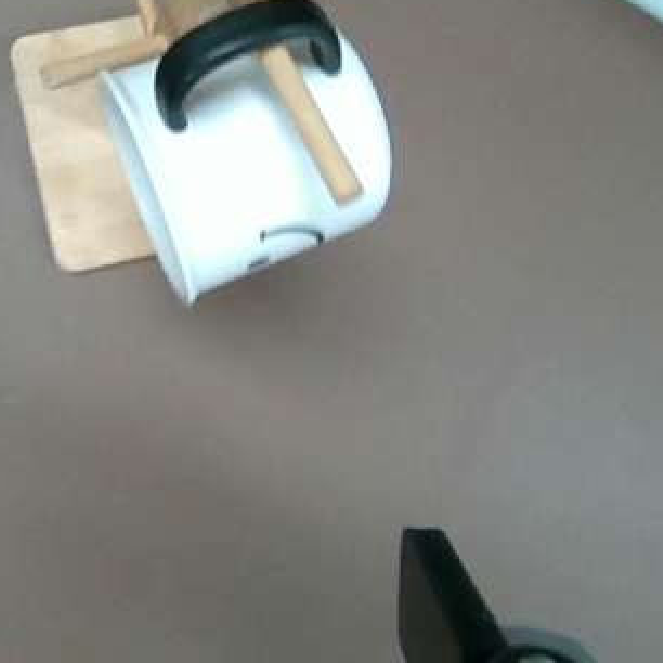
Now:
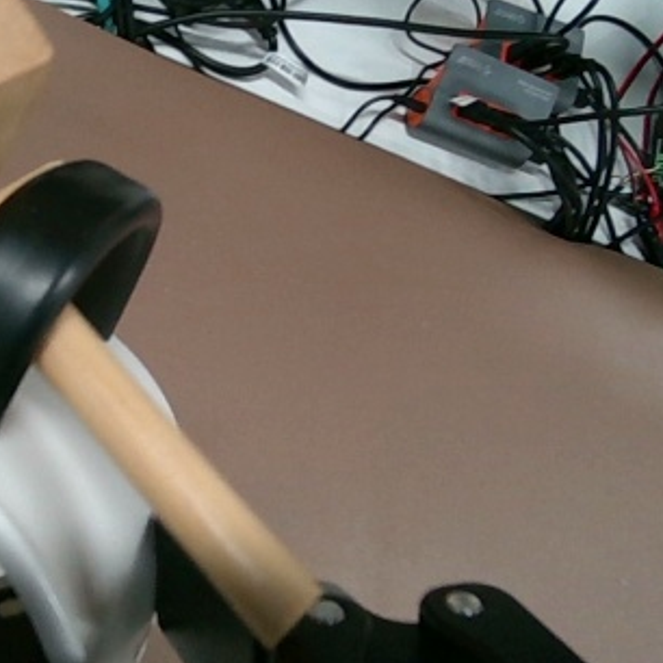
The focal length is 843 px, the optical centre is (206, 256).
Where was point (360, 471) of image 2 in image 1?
[523, 261]
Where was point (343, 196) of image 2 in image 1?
[571, 34]
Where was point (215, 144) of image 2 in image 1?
out of view
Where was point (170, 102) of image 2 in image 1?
out of view
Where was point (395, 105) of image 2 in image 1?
out of view
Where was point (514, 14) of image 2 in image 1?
out of view
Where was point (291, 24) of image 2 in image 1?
out of view
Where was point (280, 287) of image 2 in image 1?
[493, 102]
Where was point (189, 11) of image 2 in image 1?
out of view
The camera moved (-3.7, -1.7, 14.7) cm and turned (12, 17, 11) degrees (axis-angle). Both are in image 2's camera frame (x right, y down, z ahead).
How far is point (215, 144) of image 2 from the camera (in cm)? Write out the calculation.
In image 1: out of view, so can't triangulate
Estimated depth ≈ 52.7 cm
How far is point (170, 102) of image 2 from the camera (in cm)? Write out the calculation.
In image 1: out of view, so can't triangulate
Estimated depth ≈ 52.3 cm
